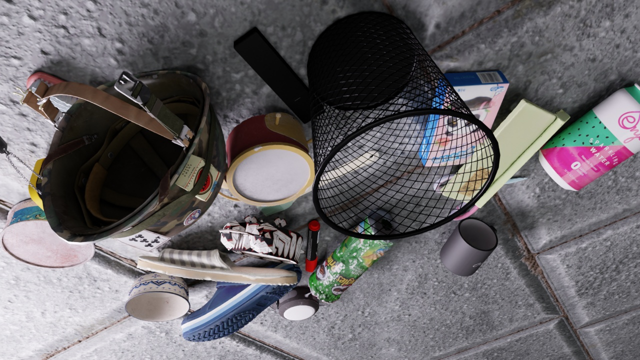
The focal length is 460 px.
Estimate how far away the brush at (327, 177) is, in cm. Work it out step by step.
Edges: (261, 213), (374, 152)
Real span parallel to the image plane: about 20.7 cm
Span in the image = sqrt((374 - 261)^2 + (213 - 152)^2) = 128 px
Depth = focal length * real span / span in the image = 460 * 20.7 / 128 = 74.4 cm
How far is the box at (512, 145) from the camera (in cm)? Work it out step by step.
Edges: (565, 113), (475, 205)
Real span parallel to the image plane: about 19.6 cm
Span in the image = sqrt((565 - 475)^2 + (205 - 113)^2) = 129 px
Depth = focal length * real span / span in the image = 460 * 19.6 / 129 = 69.9 cm
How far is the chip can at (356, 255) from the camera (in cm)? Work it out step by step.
Edges: (312, 295), (377, 231)
Real span parallel to the image plane: about 17.0 cm
Span in the image = sqrt((377 - 312)^2 + (295 - 231)^2) = 91 px
Depth = focal length * real span / span in the image = 460 * 17.0 / 91 = 85.9 cm
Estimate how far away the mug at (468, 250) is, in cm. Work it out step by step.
Edges: (486, 223), (451, 271)
Real span parallel to the image plane: about 11.6 cm
Span in the image = sqrt((486 - 451)^2 + (271 - 223)^2) = 59 px
Depth = focal length * real span / span in the image = 460 * 11.6 / 59 = 90.4 cm
